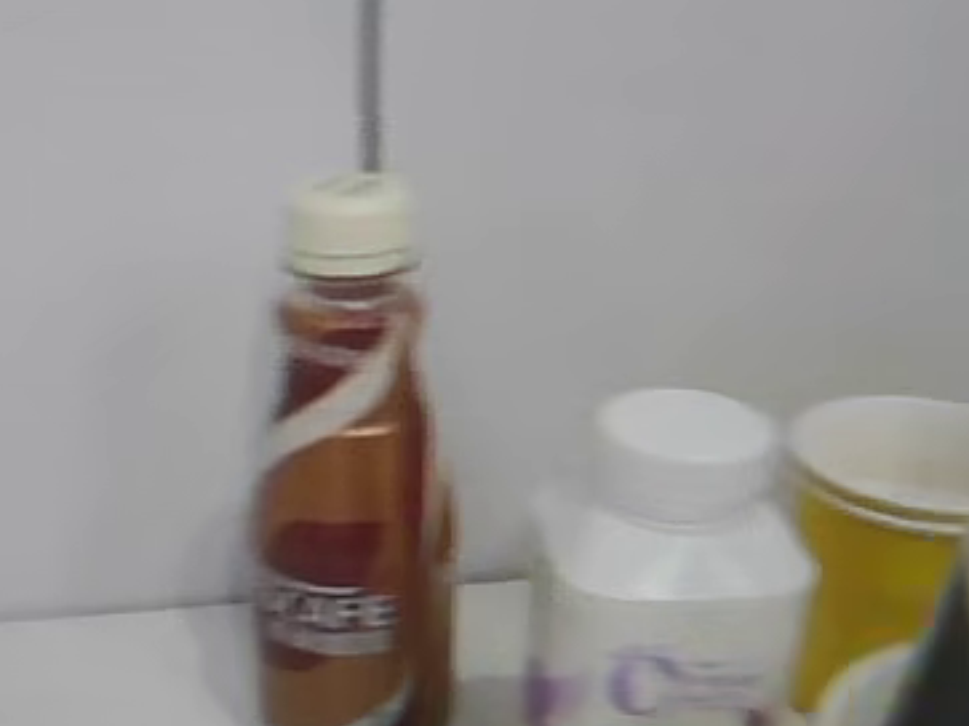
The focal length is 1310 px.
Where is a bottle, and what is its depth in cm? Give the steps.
Position in the image: (353, 503)
Edge pixels: (262, 476), (444, 476)
Size in the image = 444 − 262 = 182 px
Real size ≈ 4.7 cm
Depth = focal length × real size ÷ size in the image = 1310 × 4.7 ÷ 182 = 33.8 cm
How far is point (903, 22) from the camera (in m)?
0.38
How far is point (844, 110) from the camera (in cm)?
39.5
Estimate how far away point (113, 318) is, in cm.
39.0
